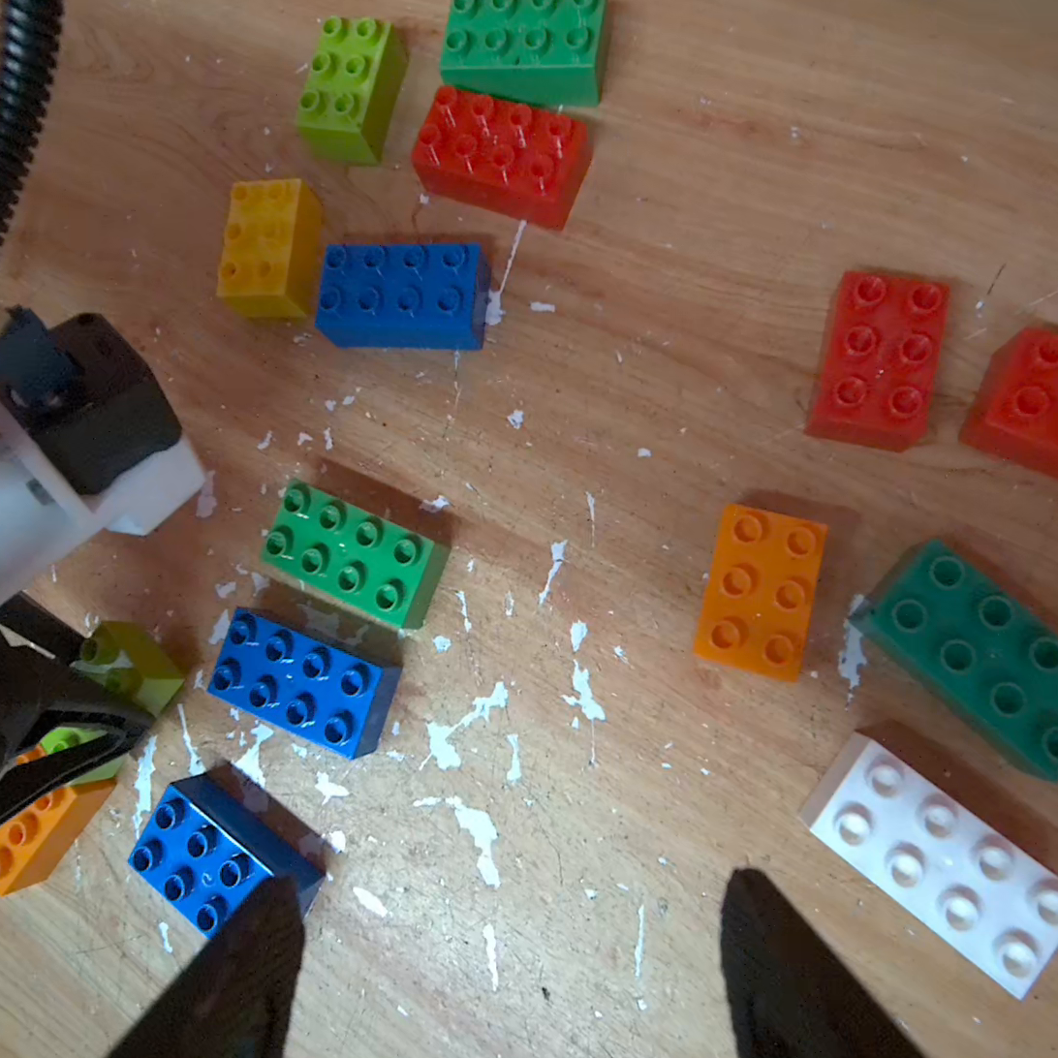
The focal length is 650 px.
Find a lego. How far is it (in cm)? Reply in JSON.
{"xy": [353, 555], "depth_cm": 23.9}
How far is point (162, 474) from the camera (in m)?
0.19
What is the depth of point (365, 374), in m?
0.27
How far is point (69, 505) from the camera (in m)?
0.17
